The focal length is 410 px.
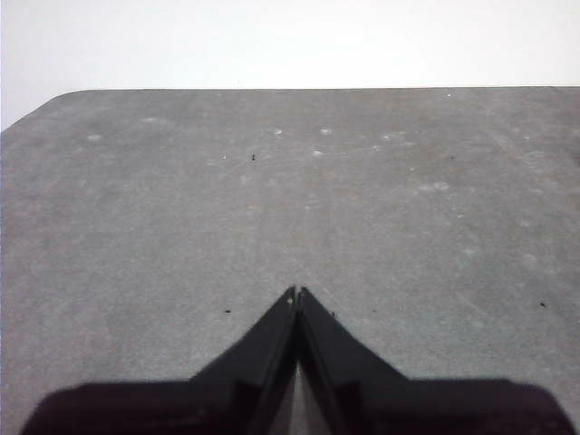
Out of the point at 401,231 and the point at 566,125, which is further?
the point at 566,125

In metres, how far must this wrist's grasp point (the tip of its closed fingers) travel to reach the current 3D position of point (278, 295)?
0.161

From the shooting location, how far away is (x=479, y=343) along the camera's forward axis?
0.258 m

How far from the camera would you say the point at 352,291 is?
295mm

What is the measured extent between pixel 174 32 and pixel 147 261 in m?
0.477

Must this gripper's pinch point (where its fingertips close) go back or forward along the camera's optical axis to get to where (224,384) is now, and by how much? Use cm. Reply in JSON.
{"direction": "back", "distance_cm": 7.5}

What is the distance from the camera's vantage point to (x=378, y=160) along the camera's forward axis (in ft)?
1.557

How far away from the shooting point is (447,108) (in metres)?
0.623

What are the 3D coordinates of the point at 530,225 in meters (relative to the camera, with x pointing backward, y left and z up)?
(-0.366, -0.207, -0.006)

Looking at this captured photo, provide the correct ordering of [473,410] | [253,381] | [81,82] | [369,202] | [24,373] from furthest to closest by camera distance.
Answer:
[81,82], [369,202], [24,373], [253,381], [473,410]

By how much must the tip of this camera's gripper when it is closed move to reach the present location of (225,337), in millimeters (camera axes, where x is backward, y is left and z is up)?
(-126, 45, -48)

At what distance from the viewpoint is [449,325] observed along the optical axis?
26.9 cm

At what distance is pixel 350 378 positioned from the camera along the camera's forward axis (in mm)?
79

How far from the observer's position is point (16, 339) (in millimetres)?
257

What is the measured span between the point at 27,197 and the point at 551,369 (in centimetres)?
45.3

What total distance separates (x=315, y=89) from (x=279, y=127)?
182mm

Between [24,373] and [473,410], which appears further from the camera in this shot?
[24,373]

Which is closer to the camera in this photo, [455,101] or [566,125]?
[566,125]

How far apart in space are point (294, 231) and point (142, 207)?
0.147 meters

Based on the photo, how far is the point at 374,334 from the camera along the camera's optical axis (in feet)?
0.860

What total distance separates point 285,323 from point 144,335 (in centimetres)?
18.8

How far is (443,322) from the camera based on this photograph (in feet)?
0.890

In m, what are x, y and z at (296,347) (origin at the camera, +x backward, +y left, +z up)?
(-0.116, 0.000, -0.037)

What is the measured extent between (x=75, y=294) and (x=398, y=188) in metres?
0.300

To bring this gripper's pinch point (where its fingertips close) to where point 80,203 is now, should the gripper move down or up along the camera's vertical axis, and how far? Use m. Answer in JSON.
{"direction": "up", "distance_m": 0.041}

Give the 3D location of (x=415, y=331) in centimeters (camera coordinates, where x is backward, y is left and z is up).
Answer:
(-26.5, -7.6, -7.3)

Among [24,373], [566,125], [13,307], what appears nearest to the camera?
[24,373]
